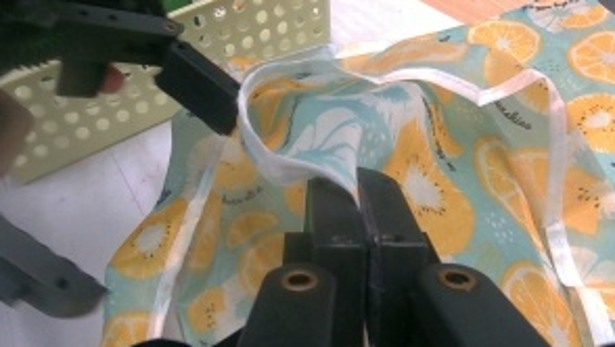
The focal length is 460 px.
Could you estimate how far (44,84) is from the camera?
0.281m

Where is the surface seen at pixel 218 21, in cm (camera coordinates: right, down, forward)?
(-6.1, -10.4, 31.4)

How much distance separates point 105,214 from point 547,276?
26.3cm

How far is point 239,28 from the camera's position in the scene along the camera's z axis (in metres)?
0.329

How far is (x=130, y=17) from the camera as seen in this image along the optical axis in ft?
0.587

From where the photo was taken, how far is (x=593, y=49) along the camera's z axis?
12.18 inches

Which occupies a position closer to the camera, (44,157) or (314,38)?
(44,157)

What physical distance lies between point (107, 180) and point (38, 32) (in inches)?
7.00

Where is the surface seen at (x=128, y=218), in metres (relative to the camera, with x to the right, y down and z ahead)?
(-0.116, 0.029, 0.295)

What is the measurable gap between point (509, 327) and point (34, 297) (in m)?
0.119

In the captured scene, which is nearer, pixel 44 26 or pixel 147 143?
pixel 44 26

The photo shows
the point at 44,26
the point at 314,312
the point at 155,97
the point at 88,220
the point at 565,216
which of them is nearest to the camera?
the point at 314,312

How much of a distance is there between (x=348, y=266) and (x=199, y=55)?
137mm

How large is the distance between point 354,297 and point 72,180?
301 millimetres

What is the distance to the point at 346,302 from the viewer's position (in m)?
0.080

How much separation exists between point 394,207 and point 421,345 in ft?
0.094

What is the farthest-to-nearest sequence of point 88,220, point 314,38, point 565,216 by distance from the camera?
point 314,38 → point 88,220 → point 565,216

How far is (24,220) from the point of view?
0.999 ft

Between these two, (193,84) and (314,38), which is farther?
(314,38)

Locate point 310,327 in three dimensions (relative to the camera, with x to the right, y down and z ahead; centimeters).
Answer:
(0.0, 2.1, 6.1)

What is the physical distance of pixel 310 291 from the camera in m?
0.069

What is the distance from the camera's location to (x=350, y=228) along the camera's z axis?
0.281ft

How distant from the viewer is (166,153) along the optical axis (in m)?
0.329
